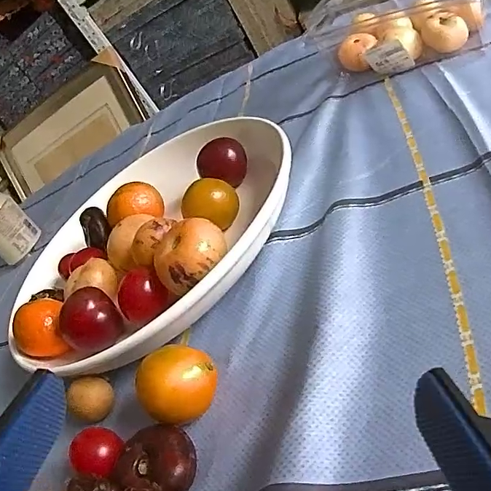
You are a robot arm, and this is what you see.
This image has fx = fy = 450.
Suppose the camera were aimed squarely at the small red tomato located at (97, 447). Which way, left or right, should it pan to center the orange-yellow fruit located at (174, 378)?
Right
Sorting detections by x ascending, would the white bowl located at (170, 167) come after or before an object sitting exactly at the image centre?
Before
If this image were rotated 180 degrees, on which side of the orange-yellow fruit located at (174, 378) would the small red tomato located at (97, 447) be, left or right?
Right
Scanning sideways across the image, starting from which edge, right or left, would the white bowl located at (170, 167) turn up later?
Right
